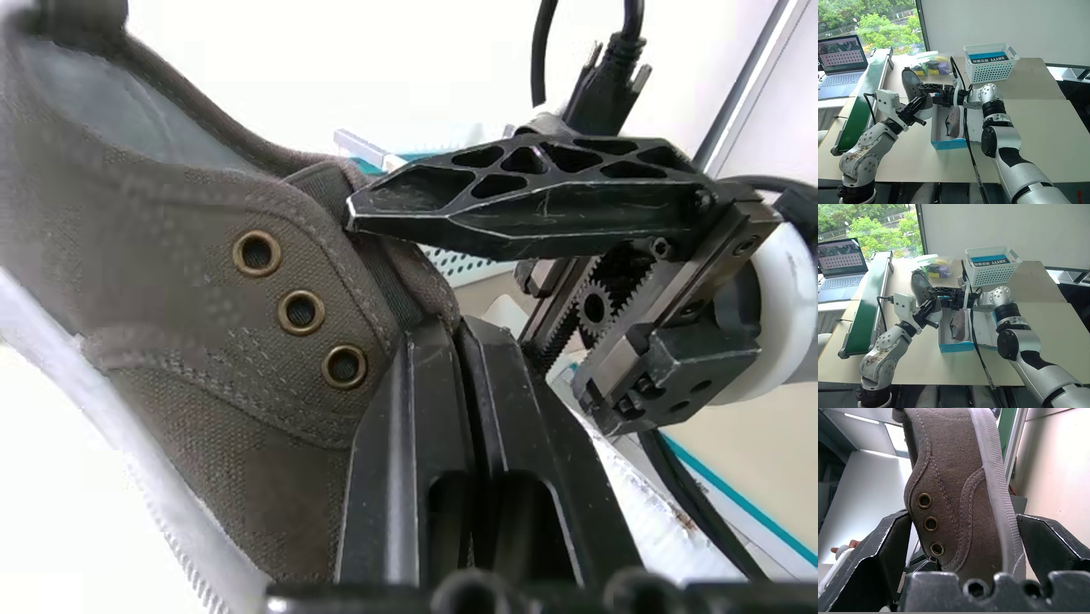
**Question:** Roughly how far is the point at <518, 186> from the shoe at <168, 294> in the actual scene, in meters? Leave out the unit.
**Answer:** 0.069

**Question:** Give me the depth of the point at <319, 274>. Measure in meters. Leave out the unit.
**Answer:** 0.090

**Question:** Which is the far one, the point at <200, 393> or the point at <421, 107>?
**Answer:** point at <421, 107>

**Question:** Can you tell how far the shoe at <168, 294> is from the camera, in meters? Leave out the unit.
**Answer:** 0.089

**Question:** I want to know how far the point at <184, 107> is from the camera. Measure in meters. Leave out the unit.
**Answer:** 0.106

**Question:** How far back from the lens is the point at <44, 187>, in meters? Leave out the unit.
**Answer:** 0.086

